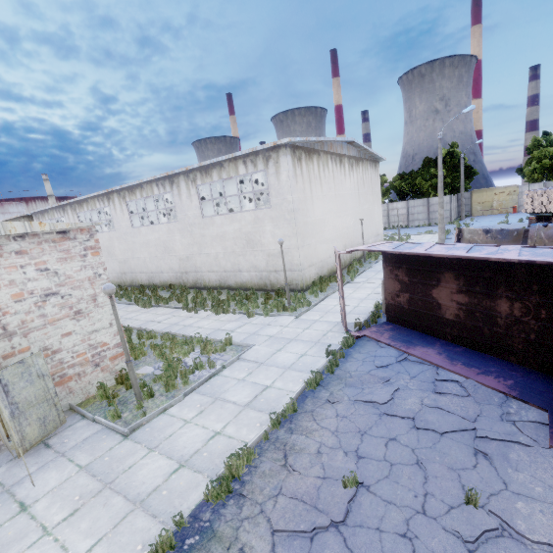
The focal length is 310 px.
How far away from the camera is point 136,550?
4.73 metres

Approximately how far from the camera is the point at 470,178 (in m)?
49.4

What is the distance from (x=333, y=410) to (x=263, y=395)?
200cm

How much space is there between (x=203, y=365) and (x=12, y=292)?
5347mm

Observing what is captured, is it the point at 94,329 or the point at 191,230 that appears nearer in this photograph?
the point at 94,329

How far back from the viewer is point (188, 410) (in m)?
8.16

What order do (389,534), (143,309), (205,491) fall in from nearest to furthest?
1. (389,534)
2. (205,491)
3. (143,309)

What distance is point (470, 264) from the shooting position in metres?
8.24

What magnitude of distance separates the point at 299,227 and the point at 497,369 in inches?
468

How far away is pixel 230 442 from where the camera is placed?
672cm

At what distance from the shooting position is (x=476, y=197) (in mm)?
46394

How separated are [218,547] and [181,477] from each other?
5.61ft

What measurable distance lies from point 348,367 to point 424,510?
15.0 feet

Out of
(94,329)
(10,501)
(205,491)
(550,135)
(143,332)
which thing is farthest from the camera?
(550,135)

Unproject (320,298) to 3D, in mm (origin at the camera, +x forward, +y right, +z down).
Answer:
(16306, 2305, 1154)

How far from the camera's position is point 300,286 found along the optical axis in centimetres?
1790

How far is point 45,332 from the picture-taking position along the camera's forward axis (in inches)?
346

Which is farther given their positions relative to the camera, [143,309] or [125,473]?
[143,309]

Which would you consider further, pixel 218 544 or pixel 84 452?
pixel 84 452

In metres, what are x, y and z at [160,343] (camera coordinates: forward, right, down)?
(13.29, -4.84, 2.82)

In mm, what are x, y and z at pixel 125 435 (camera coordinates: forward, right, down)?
(7512, -3588, 3788)

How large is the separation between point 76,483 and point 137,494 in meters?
1.50

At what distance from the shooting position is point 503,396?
6739mm
